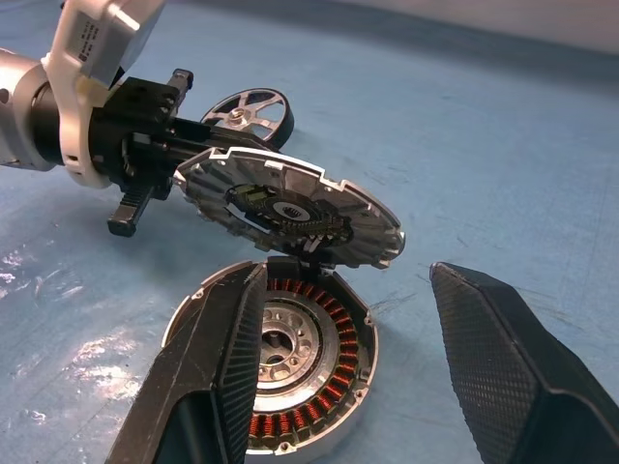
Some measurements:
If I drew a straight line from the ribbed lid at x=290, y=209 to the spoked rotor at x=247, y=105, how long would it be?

20.2 cm

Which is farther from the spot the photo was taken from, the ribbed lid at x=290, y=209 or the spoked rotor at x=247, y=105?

the spoked rotor

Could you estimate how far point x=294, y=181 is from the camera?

13.4 cm

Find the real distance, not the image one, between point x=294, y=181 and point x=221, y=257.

13.1 cm

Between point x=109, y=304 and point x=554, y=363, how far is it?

22.4 cm

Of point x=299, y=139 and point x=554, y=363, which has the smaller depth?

point x=554, y=363

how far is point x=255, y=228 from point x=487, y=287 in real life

11.9 cm

